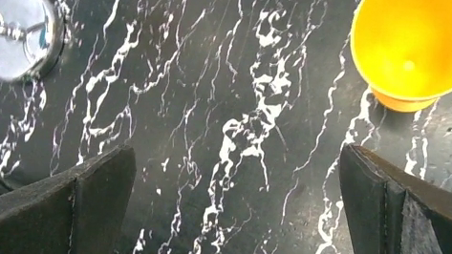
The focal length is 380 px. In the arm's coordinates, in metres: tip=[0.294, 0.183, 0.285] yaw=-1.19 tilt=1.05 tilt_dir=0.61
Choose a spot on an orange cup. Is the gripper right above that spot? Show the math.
Orange cup: at (424, 28)
Going straight down, the gripper lands at: (334, 155)
Error right in the image ≈ 0.085 m
Error up in the image ≈ 0.093 m
Image right, in the arm's axes = (cos(yaw), sin(yaw)) = (cos(-1.19), sin(-1.19)) = (0.372, -0.928)
Image up, in the arm's axes = (-sin(yaw), cos(yaw)) = (0.928, 0.372)
Move = error right × image right + error up × image up = 0.085 × (0.372, -0.928) + 0.093 × (0.928, 0.372) = (0.118, -0.044) m
Goal = tip + move = (0.294, 0.183) + (0.118, -0.044) = (0.412, 0.139) m
Length of the move = √(0.118² + (-0.044)²) = 0.126 m
Lined up (within 0.02 m)? 0.126 ≥ 0.02, so no
